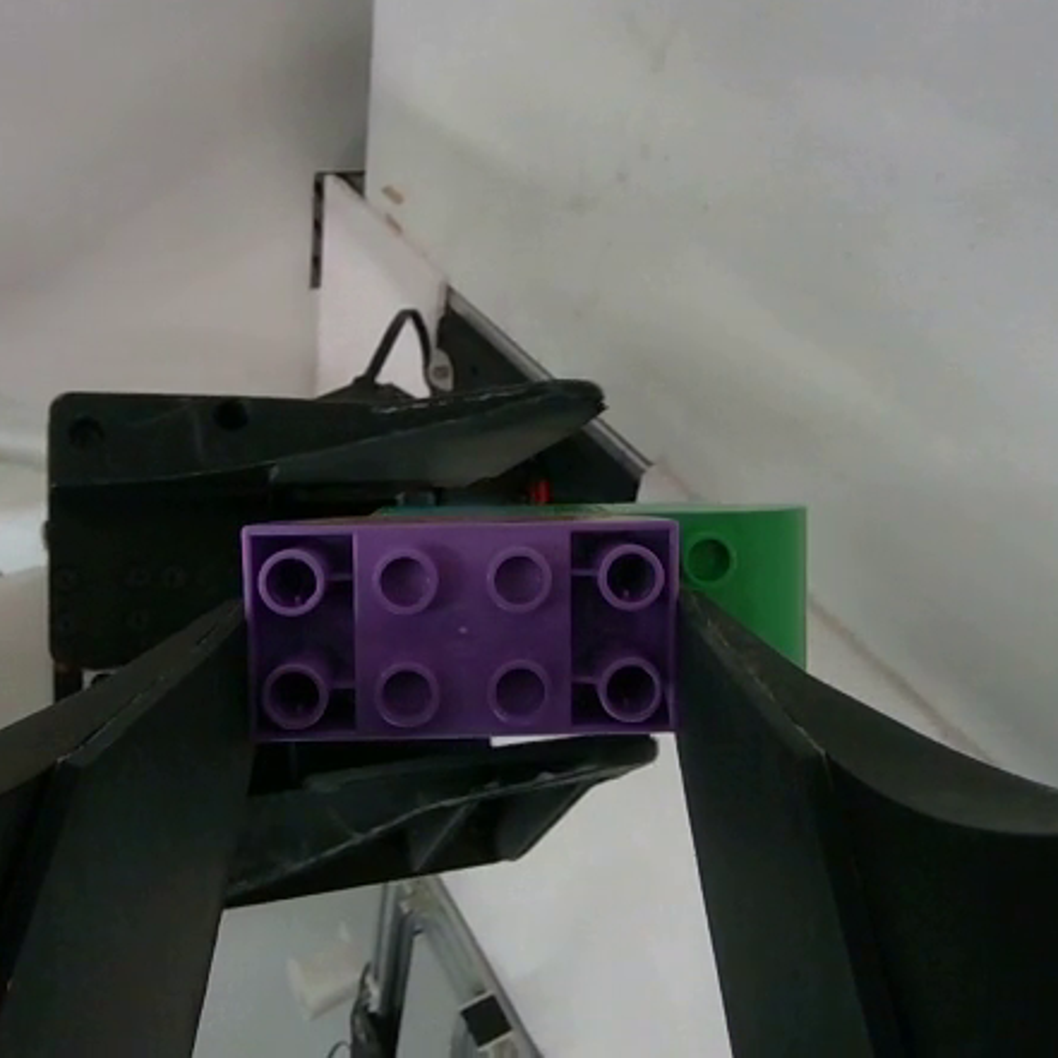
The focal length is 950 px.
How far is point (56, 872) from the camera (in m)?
0.08
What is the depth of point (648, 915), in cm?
50.8
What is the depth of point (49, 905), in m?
0.08
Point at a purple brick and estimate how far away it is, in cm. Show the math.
Pixel: (397, 627)
Edges: (458, 520), (463, 736)
Apparent span = √((463 − 458)² + (736 − 520)²) = 216 px
Real span ≈ 3.1 cm
Depth = focal length × real span ÷ apparent span = 950 × 3.1 ÷ 216 = 13.6 cm
